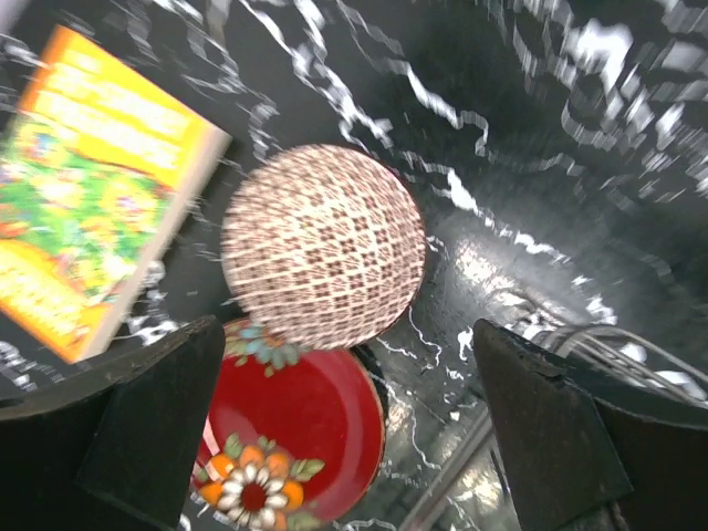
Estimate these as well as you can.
[request] Tell me how far into the scene pixel (584, 170) sits, measured from the camera.
[reply] Approximately 27.9 centimetres.
[request] Hey, which is nearer the camera, pixel (39, 472) or pixel (602, 282)?
[reply] Pixel (39, 472), by the look of it.
[request] am i right that pixel (330, 314) is further from camera than pixel (377, 451)
True or false?
[reply] False.
[request] Could you estimate how far pixel (615, 340) is from the camera?
[reply] The camera is 28.5 centimetres from pixel (615, 340).
